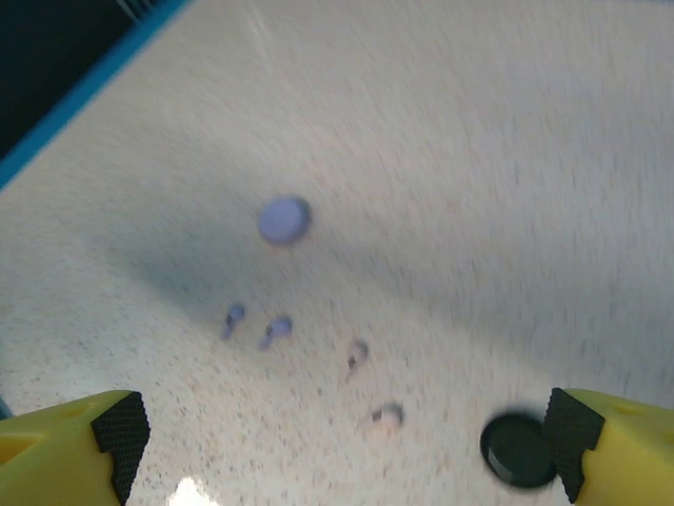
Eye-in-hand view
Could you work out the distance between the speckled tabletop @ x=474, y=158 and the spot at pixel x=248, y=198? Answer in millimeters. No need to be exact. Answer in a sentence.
That's roughly 234 mm.
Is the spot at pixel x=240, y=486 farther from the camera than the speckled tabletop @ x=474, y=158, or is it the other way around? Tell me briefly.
The speckled tabletop @ x=474, y=158.
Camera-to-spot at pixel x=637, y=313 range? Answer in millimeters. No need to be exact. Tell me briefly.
294 mm from the camera.
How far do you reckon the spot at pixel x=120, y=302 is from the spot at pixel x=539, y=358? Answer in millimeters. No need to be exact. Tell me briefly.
About 396 mm, straight-line.
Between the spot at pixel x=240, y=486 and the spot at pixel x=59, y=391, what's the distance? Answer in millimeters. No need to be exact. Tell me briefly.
~218 mm
